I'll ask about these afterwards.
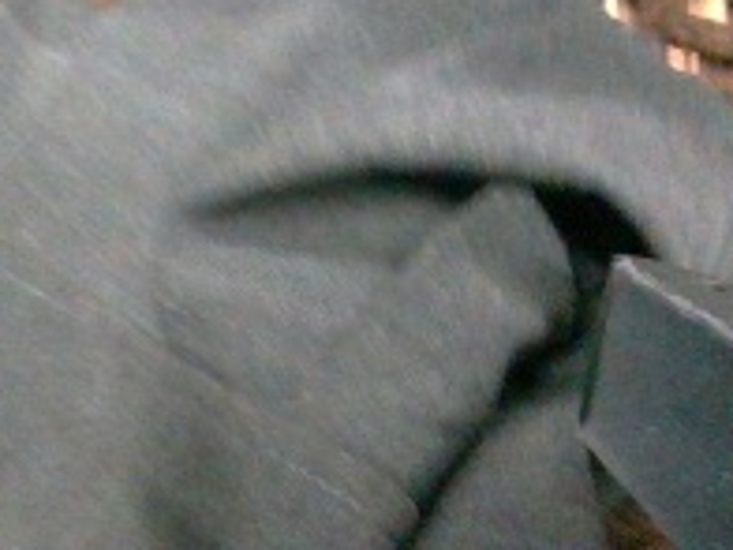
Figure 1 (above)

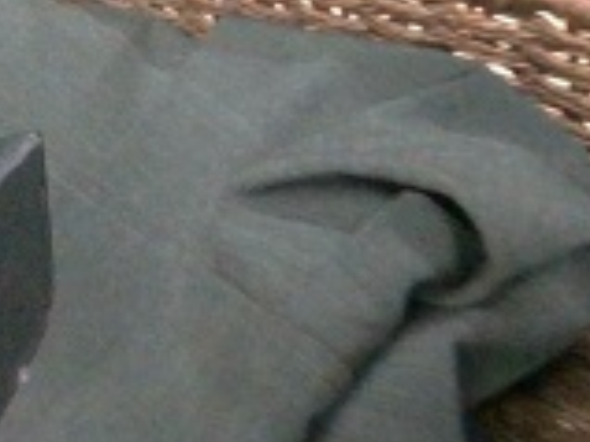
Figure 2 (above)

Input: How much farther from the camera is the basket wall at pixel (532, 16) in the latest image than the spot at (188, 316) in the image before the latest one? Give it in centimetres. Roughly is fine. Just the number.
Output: 7
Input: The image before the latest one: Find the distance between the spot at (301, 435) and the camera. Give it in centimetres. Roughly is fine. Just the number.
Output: 11
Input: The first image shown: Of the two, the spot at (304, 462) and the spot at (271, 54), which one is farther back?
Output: spot at (271, 54)
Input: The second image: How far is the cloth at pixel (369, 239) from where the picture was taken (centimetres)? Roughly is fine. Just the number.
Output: 19
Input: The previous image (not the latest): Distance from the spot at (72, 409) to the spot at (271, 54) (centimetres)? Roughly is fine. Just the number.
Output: 7
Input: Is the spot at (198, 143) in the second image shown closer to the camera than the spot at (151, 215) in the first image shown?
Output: nope
